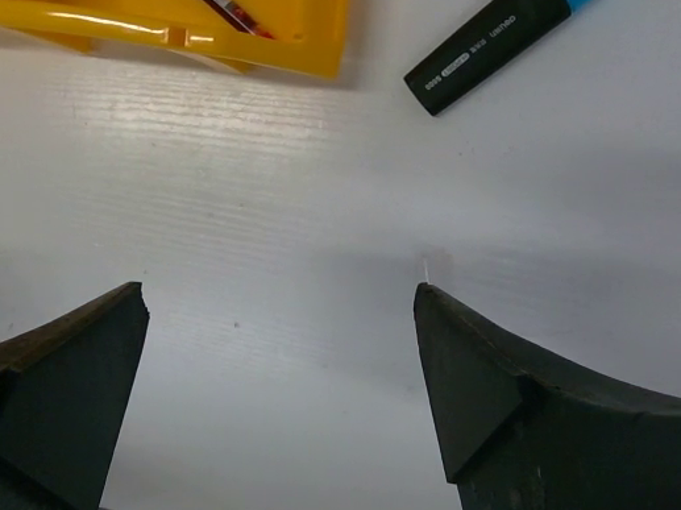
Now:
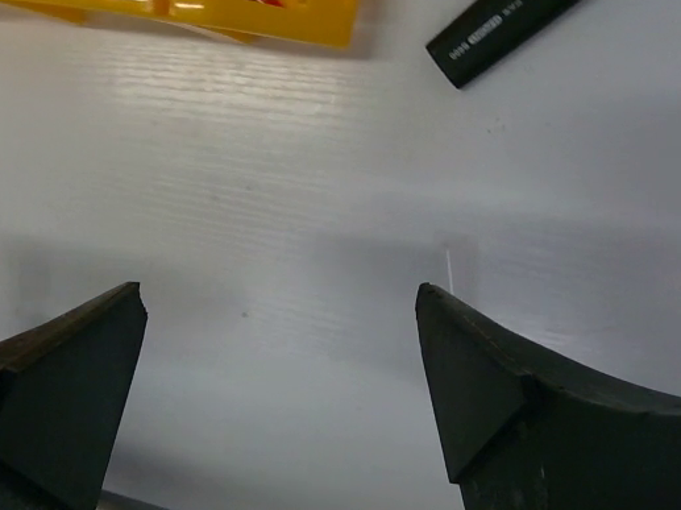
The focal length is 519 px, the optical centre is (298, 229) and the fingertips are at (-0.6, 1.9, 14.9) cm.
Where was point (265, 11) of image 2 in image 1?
[267, 44]
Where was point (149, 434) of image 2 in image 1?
[142, 438]
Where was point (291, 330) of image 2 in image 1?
[282, 339]
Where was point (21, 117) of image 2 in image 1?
[24, 139]
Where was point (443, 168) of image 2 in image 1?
[420, 187]
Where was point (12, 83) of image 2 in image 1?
[17, 107]
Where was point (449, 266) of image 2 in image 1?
[426, 275]
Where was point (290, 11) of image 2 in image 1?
[287, 45]
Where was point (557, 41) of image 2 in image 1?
[517, 76]
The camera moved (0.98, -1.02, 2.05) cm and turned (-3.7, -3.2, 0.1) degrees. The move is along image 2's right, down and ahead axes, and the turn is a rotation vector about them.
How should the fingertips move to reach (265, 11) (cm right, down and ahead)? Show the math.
Match in image 1: (267, 44)
Lens distortion: small
Without the rotation = (267, 44) rotated by (3.7, 3.2, -0.1) degrees = (295, 6)
Shift in x = 295 − 265 = 30 px
Pixels from centre = 295 − 298 = -3 px
Depth = (focal length × move right − pixels from centre × move ahead) / shift = (519 × 0.98 − (-3) × 2.05) / 30 = (508.62 − (-6.15)) / 30 = 514.77 / 30 = 17.2 cm
Right of the camera = (x − centre x) × depth / focal length = (265 − 298) × 17.2 / 519 = -1.1 cm
Down from the camera = (y − centre y) × depth / focal length = (11 − 229) × 17.2 / 519 = -7.2 cm
Offset = (right, down, depth) − fingertips = (-1.1, -7.2, 17.2) − (-0.6, 1.9, 14.9) = (-0.5, -9.1, 2.3) cm
Is that point where the fingertips would close? no
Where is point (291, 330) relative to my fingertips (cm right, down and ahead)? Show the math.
Match in image 1: (282, 339)
Lens distortion: small
Without the rotation = (282, 339) rotated by (3.7, 3.2, -0.1) degrees = (311, 304)
Shift in y = 304 − 330 = -26 px
Pixels from centre = 304 − 229 = 75 px
Depth = (focal length × move down − pixels from centre × move ahead) / shift = (519 × (-1.02) − 75 × 2.05) / (-26) = (-529.38 − 153.75) / (-26) = -683.13 / (-26) = 26.3 cm
Right of the camera = (x − centre x) × depth / focal length = (291 − 298) × 26.3 / 519 = -0.4 cm
Down from the camera = (y − centre y) × depth / focal length = (330 − 229) × 26.3 / 519 = 5.1 cm
Offset = (right, down, depth) − fingertips = (-0.4, 5.1, 26.3) − (-0.6, 1.9, 14.9) = (0.2, 3.2, 11.4) cm
Is that point where the fingertips would close? no
